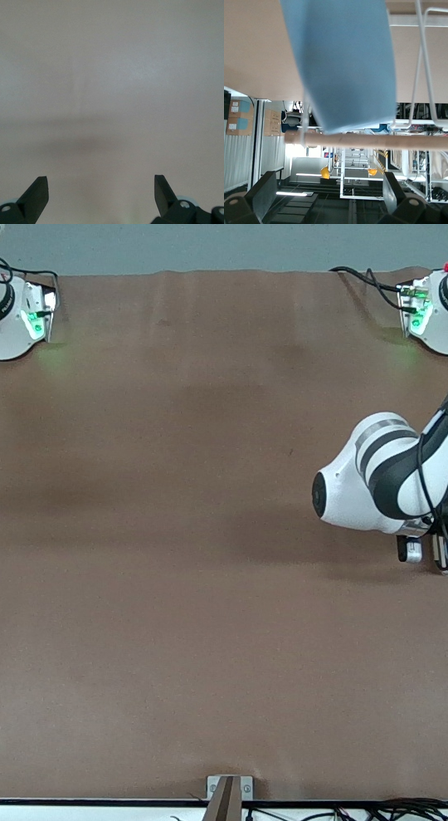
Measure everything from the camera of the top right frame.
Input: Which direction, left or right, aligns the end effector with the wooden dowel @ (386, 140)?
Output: Easy: right.
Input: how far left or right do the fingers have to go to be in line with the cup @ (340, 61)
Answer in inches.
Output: Just about 0.4 inches to the right.
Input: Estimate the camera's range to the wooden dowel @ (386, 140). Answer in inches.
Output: Close to 6.3 inches.
